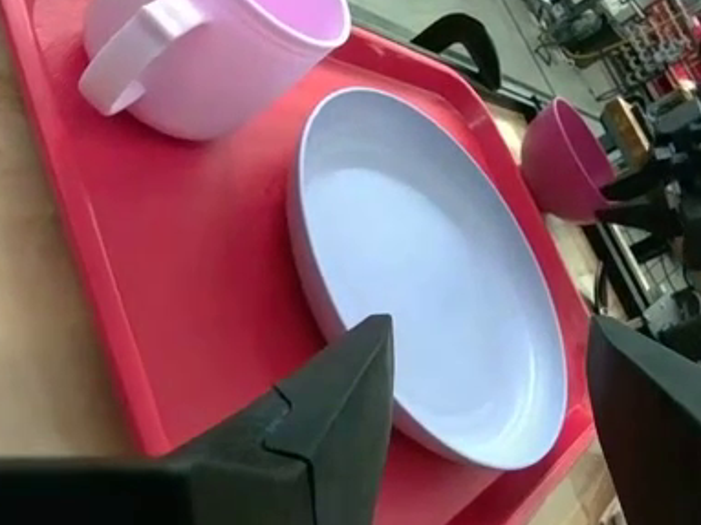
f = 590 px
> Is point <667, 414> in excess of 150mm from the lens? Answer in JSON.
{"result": false}
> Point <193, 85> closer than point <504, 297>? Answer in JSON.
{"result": true}
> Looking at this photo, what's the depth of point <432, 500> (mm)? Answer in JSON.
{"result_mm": 312}
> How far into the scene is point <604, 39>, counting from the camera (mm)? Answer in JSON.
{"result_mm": 4477}
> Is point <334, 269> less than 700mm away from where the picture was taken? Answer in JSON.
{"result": true}
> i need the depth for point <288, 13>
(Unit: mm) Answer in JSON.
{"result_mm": 295}
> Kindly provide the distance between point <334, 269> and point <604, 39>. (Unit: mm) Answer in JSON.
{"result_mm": 4968}
